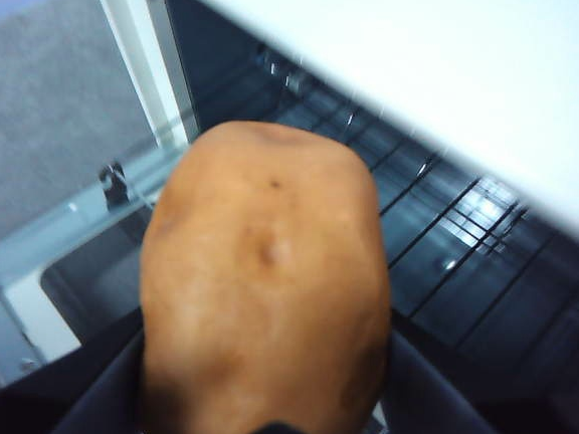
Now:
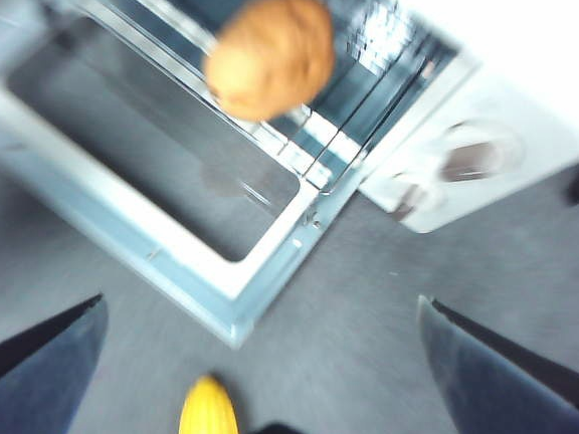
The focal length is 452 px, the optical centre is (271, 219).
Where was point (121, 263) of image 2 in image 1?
out of view
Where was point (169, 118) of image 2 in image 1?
hidden
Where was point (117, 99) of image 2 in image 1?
hidden
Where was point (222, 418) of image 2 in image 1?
out of view
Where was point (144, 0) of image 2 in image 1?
hidden
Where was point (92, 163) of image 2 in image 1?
hidden
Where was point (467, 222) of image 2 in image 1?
out of view
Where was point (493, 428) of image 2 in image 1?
on the gripper
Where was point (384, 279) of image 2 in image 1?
out of view
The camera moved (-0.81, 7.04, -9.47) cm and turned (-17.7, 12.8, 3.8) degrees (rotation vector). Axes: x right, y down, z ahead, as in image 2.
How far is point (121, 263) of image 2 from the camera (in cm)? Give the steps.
In image 1: out of view, so can't triangulate
Depth by eye ≈ 35.1 cm
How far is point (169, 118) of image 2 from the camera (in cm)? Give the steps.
In image 1: hidden, so can't triangulate
Depth by eye ≈ 38.1 cm
